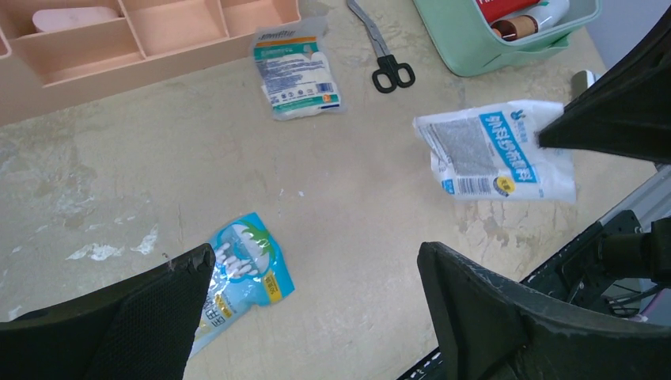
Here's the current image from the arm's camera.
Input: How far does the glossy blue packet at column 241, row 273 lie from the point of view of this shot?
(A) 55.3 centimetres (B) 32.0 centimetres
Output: B
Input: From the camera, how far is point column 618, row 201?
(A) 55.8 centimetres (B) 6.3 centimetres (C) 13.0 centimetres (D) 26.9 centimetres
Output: A
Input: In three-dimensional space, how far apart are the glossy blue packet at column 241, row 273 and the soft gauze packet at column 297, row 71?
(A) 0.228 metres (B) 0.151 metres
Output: A
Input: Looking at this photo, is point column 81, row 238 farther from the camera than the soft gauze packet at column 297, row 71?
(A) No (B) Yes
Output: A
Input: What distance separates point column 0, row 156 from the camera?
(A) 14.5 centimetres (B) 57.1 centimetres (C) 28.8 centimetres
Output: C
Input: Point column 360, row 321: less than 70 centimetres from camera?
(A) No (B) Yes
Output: B
